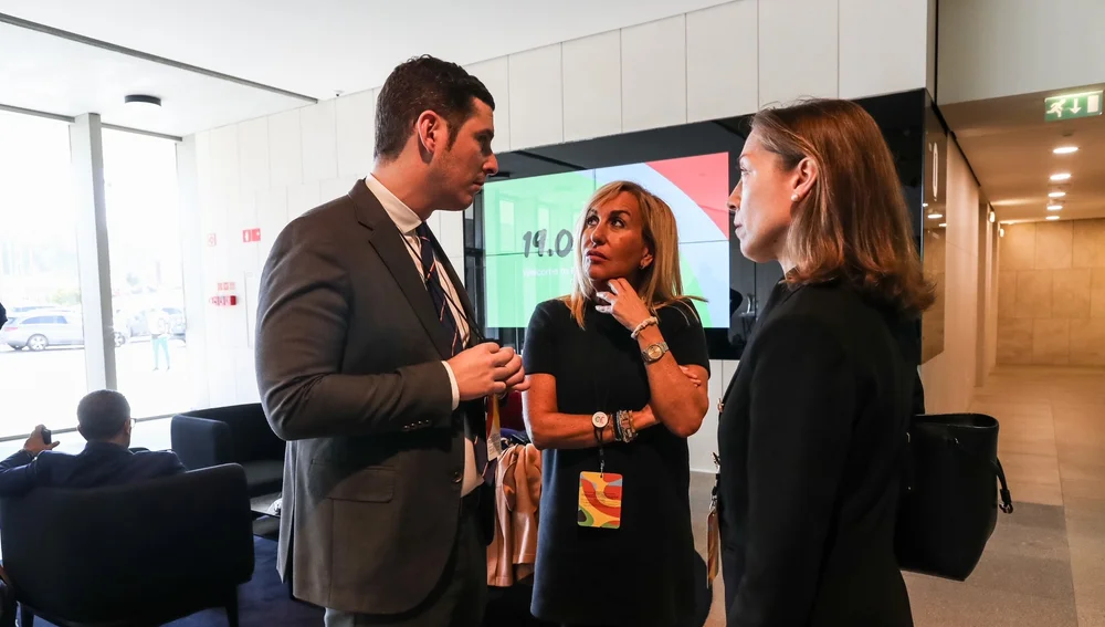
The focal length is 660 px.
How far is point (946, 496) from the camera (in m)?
1.09
